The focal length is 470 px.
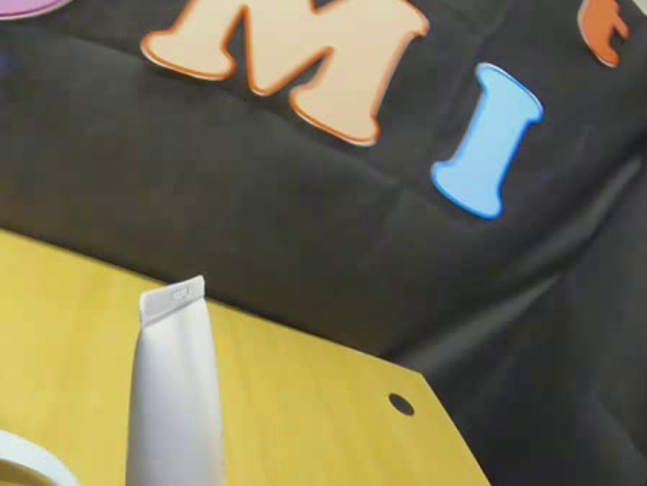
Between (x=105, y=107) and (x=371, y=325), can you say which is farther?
(x=371, y=325)

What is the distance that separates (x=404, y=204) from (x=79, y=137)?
1.561 ft

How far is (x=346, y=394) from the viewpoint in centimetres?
64.5

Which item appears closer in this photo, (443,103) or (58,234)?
(58,234)

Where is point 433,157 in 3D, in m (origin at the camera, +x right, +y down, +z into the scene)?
(0.176, -0.154, 0.703)

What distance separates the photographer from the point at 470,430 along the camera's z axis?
0.865m

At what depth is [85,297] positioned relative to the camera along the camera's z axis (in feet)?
1.684

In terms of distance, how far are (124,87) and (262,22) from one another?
203 mm

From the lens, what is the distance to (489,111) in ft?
2.312

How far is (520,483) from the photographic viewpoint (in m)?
0.727

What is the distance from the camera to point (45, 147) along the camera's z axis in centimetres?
51.6

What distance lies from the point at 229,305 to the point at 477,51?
0.625 metres

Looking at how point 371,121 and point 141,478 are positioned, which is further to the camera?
point 371,121

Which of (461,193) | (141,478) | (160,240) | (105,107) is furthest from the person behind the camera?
(461,193)

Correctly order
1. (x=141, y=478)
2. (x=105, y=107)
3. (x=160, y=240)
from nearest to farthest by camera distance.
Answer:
(x=141, y=478) → (x=105, y=107) → (x=160, y=240)

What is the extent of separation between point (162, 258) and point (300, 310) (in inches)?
9.55

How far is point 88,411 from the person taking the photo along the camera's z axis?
1.125ft

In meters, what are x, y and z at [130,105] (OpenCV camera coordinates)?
(-0.228, -0.210, 0.533)

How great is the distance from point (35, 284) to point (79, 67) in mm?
325

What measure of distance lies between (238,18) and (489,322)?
2.401 ft

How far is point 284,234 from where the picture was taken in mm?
677

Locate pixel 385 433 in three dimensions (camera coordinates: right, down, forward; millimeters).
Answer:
(102, 296, 604)

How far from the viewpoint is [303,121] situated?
0.618m
